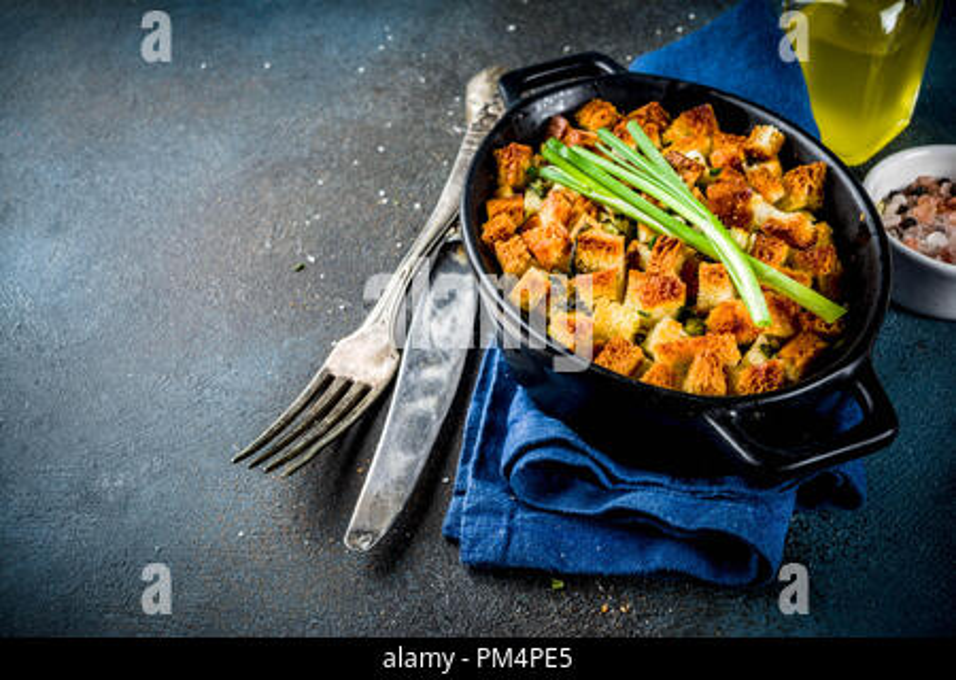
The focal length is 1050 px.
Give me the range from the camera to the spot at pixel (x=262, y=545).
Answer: About 46.5 cm.
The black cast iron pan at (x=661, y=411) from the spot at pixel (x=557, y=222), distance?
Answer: About 10.6 cm.
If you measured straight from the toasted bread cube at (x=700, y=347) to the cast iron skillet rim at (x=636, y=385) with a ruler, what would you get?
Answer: About 4.5 cm.
